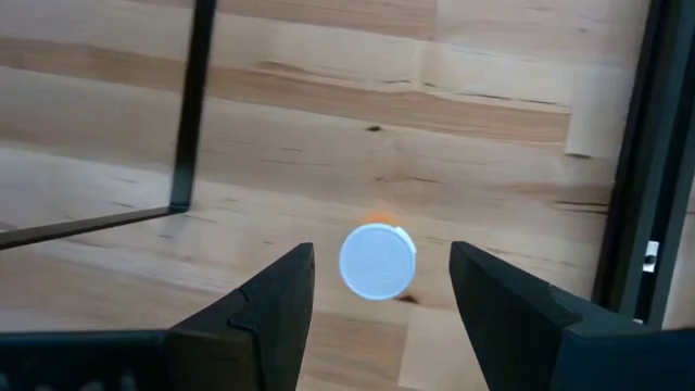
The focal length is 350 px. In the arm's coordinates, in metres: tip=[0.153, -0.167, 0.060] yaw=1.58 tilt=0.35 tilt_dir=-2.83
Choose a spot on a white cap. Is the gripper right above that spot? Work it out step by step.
White cap: at (377, 250)
Spot straight below the gripper: (388, 248)
Offset right in the picture ≈ -0.004 m
Offset up in the picture ≈ -0.001 m
Picture right, in the arm's axes = (cos(yaw), sin(yaw)) = (cos(1.58), sin(1.58)) = (-0.009, 1.000)
Picture up, in the arm's axes = (-sin(yaw), cos(yaw)) = (-1.000, -0.009)
Move = offset right × picture right + offset up × picture up = -0.004 × (-0.009, 1.000) + (-0.001) × (-1.000, -0.009) = (0.001, -0.004) m
Target = tip + move = (0.153, -0.167) + (0.001, -0.004) = (0.154, -0.171) m
Distance to move = √(0.001² + (-0.004)²) = 0.004 m
Lined up (within 0.02 m)? 0.004 < 0.02, so yes
